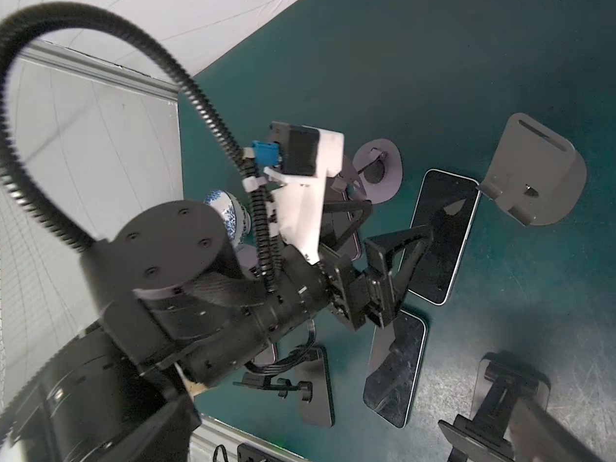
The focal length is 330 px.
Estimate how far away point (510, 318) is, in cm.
36.4
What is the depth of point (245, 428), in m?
0.657
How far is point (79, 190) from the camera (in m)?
0.660
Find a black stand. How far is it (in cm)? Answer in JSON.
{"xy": [508, 380], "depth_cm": 34.0}
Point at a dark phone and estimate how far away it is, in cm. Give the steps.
Location: (398, 349)
Endpoints: (385, 419), (404, 310)
Size in pixels = √((404 - 385)² + (419 - 310)²) = 111 px
Physical size ≈ 14.6 cm
Depth = focal length × physical size / size in pixels = 330 × 14.6 / 111 = 43.4 cm
